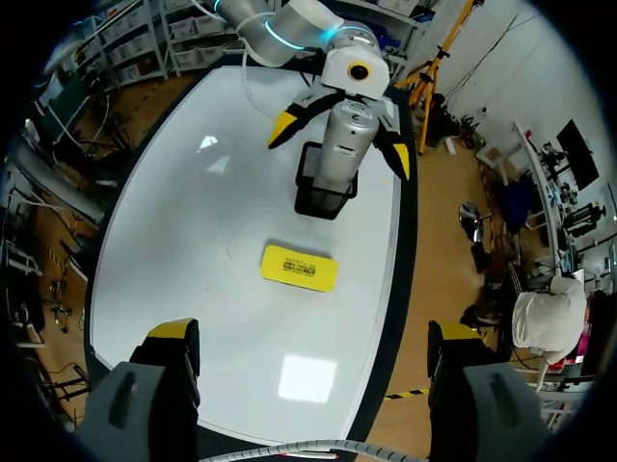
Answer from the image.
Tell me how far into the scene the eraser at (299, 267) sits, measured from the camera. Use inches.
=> 11.3 in
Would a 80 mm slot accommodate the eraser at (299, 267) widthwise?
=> Yes
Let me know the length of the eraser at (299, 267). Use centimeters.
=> 11.1 cm
